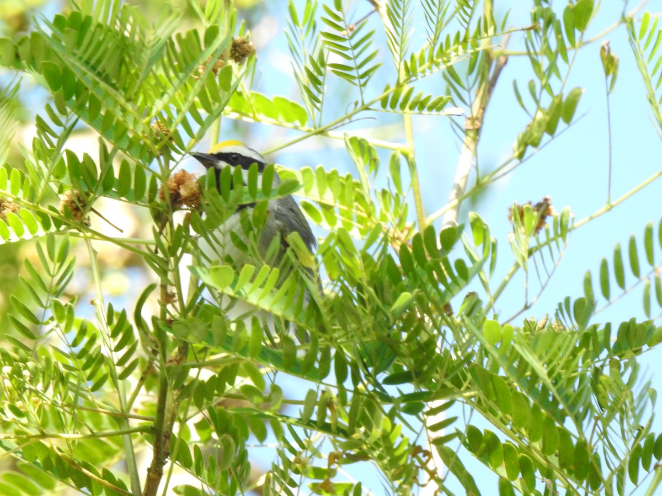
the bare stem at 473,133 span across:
7 mm
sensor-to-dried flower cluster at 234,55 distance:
435 mm
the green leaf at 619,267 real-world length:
15 mm
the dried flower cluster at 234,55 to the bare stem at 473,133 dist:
140 mm
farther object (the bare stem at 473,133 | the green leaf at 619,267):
the bare stem
